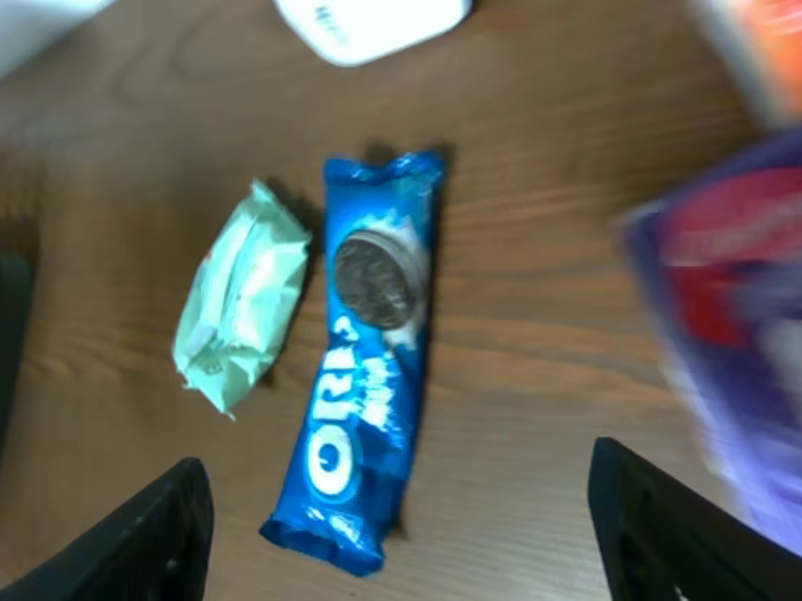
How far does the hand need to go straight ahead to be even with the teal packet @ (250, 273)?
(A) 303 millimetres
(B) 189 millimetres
B

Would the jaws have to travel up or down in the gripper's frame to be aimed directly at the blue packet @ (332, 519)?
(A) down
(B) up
A

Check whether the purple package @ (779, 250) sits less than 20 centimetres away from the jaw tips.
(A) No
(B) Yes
B

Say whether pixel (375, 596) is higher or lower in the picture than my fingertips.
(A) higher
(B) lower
B

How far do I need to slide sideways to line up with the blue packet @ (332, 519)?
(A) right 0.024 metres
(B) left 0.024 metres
B

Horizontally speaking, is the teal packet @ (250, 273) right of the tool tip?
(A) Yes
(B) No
B

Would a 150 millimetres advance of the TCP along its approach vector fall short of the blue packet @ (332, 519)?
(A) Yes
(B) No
B

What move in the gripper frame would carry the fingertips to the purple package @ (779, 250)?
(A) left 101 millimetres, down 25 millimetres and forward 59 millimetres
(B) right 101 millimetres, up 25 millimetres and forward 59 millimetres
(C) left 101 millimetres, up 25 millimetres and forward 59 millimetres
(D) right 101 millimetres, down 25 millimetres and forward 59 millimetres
B

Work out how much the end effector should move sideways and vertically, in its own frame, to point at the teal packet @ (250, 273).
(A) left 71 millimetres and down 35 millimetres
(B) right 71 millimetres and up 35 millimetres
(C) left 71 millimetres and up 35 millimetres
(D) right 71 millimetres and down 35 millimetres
A

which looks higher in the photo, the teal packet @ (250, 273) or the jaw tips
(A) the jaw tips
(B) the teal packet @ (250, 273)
B

